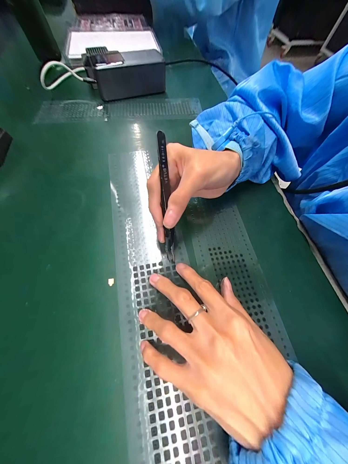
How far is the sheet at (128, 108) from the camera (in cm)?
29.8
